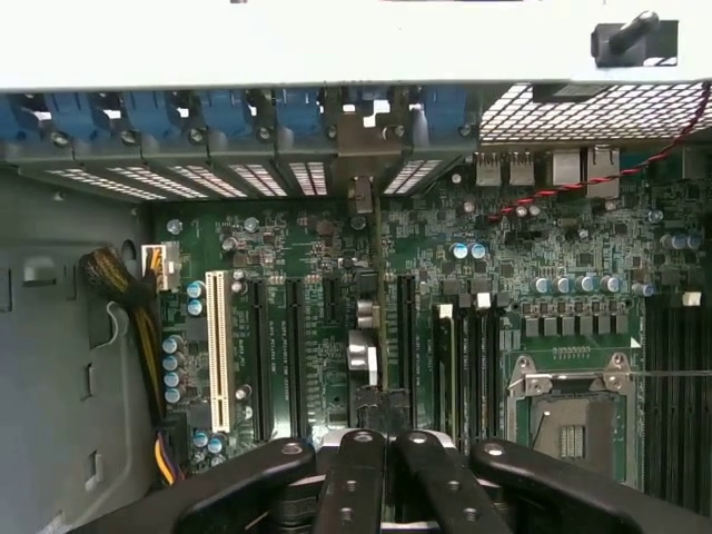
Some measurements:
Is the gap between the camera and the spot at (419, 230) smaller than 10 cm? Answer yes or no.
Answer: No
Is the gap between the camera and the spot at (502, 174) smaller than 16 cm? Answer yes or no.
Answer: No
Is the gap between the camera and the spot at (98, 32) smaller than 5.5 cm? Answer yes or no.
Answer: No
